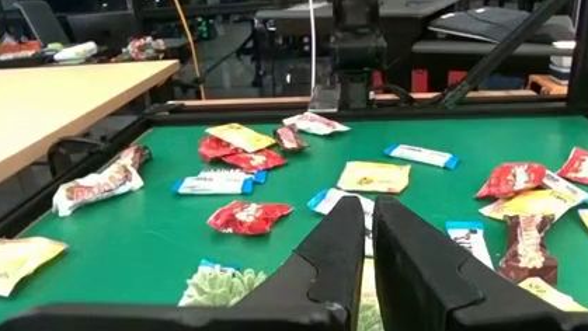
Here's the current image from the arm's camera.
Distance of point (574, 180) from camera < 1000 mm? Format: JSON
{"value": true}

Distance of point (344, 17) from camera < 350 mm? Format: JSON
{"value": false}

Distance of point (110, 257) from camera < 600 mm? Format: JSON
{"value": true}

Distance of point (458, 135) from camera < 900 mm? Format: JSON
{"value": true}

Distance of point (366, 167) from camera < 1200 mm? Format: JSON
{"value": true}

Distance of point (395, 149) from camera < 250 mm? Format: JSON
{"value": false}

